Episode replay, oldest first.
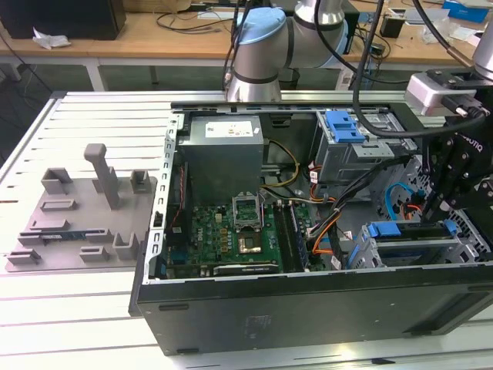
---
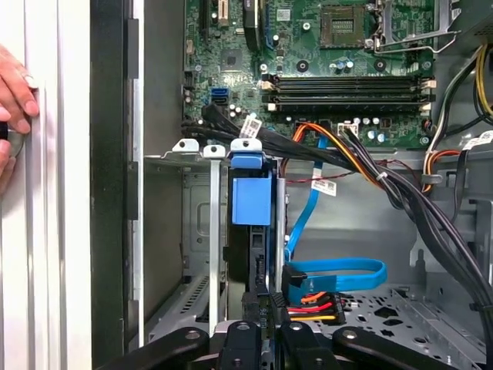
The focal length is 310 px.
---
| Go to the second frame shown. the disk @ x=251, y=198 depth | 0.170 metres |
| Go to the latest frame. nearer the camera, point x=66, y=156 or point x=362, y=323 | point x=362, y=323 |
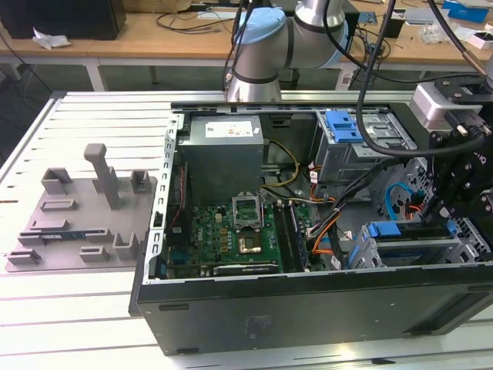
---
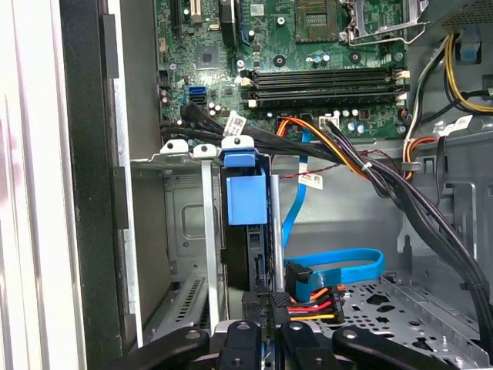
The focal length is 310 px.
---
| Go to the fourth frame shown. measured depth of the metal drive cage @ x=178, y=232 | 0.319 metres |
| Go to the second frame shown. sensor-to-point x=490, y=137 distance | 0.216 metres |
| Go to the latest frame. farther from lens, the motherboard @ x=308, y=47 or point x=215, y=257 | the motherboard @ x=308, y=47 |
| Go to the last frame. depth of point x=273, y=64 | 0.302 metres |
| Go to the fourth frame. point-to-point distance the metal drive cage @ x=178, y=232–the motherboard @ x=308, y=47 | 0.228 metres |
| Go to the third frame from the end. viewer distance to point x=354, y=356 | 0.100 metres |
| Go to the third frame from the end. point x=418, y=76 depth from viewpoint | 0.281 metres |
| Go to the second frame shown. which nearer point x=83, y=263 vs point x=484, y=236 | point x=484, y=236 |
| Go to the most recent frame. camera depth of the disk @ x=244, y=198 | 0.165 metres |
